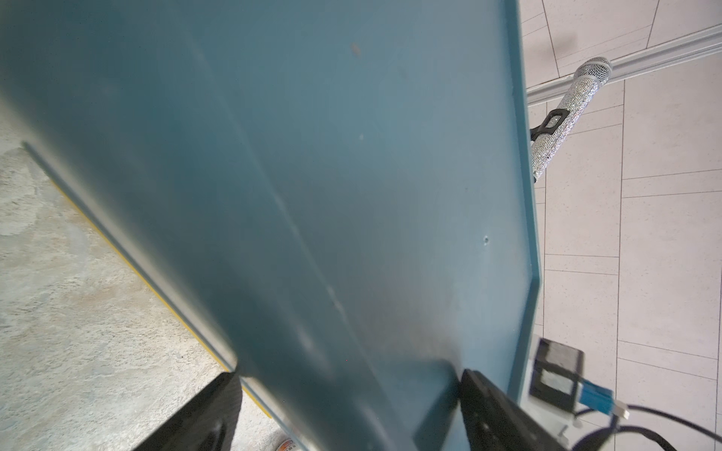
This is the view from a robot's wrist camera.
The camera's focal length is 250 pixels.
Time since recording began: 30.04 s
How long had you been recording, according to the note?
The note says 30.04 s had passed since recording began.

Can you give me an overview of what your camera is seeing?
A big, smooth blue-grey panel with a rounded corner fills much of the view, with dark gripper tips at the bottom edge. To the left is a mottled, stone-like surface, and to the right is a pale area crossed by thin lines. A silvery, textured rod with a rounded end and a black clip lies at the upper right, and there are dark cables at the lower right.

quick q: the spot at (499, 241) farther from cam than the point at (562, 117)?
No

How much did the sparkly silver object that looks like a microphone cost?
I can't tell what it cost from the photo.

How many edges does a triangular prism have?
A triangular prism has nine edges.

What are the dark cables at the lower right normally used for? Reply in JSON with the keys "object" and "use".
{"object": "cables", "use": "carrying power or signals between devices"}

